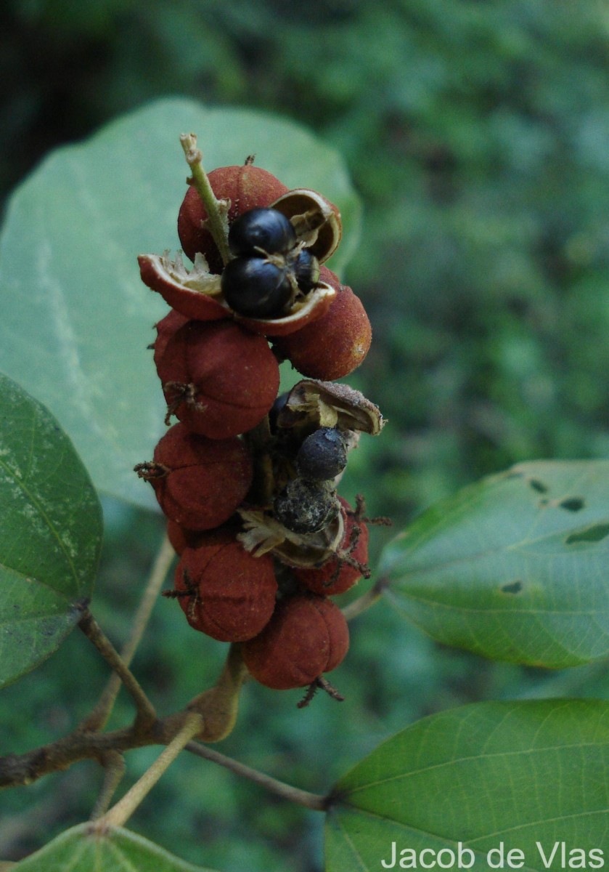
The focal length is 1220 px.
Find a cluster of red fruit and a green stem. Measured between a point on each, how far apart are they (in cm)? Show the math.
Cluster of red fruit: at (253, 432), depth ≈ 10.3 cm
Green stem: at (207, 196), depth ≈ 9.2 cm
Offset across the image ≈ 1.8 cm
Depth offset = 10.3 − 9.2 = 1.1 cm
Distance = √(offset across the image² + depth offset²) = √(1.8² + 1.1²) = 2.1 cm
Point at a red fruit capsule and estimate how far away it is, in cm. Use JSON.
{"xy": [218, 378], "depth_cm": 9.3}
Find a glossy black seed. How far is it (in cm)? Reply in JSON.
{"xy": [256, 287], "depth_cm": 9.2}
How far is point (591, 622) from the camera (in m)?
0.117
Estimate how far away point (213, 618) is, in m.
0.101
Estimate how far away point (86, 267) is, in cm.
15.1
